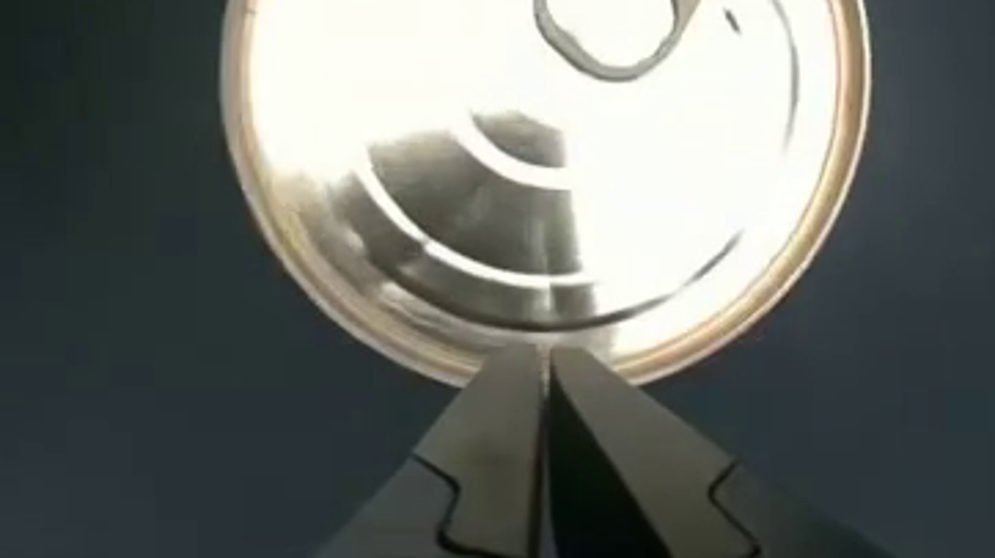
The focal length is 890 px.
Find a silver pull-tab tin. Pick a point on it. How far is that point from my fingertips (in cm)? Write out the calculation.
Where the fingertips would meet: pixel (551, 380), depth ~ 10.9 cm
Silver pull-tab tin: pixel (545, 56), depth ~ 12.0 cm
Forward = object depth - fingertip depth = 12.0 - 10.9 = 1.1 cm
Right of the fingertips ~ 0.0 cm
Down from the fingertips ~ -4.2 cm
Total distance = sqrt(forward**2 + right**2 + down**2) = sqrt(1.1**2 + 0.0**2 + (-4.2)**2) = 4.3 cm
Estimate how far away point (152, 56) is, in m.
0.160
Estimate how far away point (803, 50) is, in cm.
11.9
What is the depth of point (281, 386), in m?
0.161
